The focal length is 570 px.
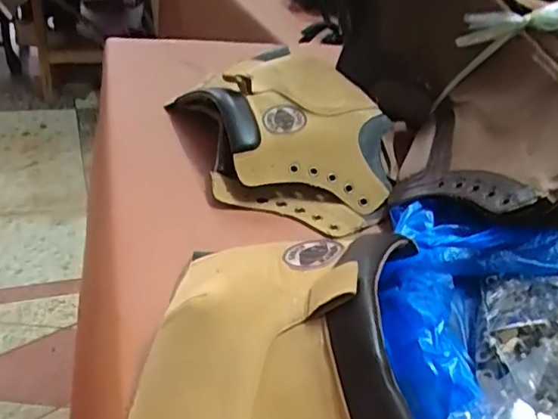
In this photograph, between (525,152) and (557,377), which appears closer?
(557,377)

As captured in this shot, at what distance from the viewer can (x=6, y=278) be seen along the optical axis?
1.798 m

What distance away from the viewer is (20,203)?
7.973ft

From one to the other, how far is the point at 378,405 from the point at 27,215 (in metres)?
2.307

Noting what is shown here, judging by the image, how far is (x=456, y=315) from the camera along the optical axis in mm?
391

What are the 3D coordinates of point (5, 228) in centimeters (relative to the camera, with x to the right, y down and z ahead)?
(-107.3, 7.3, 225.0)

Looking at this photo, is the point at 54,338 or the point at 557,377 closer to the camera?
the point at 557,377

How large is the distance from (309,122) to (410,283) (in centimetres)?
20.7

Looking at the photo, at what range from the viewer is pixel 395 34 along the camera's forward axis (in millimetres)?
565

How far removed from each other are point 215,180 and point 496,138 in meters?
0.238

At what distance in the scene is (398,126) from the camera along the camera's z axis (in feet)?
2.198

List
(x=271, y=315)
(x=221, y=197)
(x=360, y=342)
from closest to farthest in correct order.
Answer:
(x=360, y=342) < (x=271, y=315) < (x=221, y=197)

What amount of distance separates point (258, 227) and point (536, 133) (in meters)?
0.230

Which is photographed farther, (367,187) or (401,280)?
(367,187)

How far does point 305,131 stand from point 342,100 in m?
0.050

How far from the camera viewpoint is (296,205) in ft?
1.653

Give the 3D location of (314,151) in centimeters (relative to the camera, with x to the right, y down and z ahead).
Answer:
(3.2, -5.2, 51.1)

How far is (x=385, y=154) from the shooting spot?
20.85 inches

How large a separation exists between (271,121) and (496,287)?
0.245m

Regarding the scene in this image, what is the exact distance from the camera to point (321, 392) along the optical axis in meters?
0.270

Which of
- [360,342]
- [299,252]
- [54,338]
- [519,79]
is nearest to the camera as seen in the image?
[360,342]

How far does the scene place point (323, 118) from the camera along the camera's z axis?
1.758 ft

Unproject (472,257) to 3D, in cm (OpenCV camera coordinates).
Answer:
(13.8, 3.4, 40.9)
